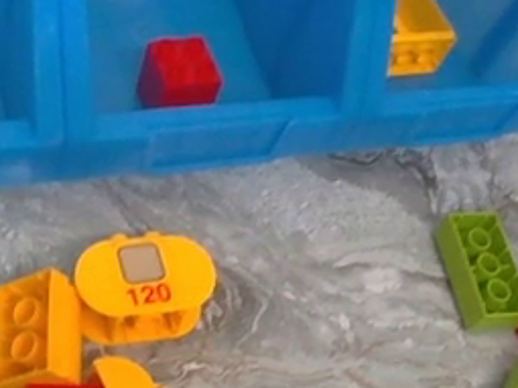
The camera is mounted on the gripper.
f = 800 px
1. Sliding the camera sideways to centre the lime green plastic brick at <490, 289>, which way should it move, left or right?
Right.
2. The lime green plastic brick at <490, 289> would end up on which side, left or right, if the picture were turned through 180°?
Left.
